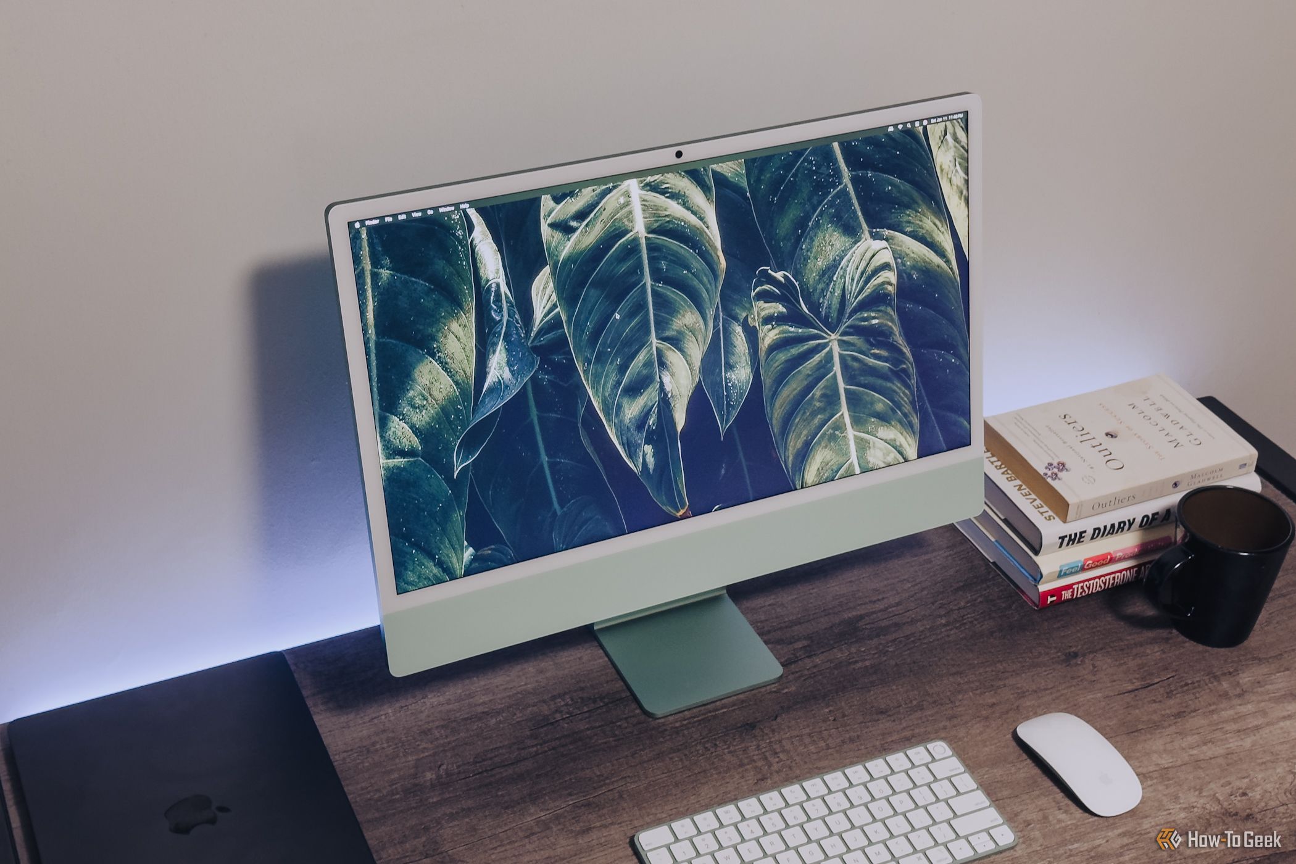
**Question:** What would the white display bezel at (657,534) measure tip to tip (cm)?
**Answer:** 56.1 cm

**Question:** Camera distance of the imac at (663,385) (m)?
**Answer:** 1.380 m

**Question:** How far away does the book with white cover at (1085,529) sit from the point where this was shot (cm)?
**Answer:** 154.4 cm

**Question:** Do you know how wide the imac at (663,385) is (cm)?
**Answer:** 51.4 cm

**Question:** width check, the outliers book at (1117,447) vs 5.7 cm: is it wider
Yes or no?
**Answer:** yes

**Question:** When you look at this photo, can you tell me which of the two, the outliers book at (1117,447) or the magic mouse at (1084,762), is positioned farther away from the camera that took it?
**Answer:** the outliers book

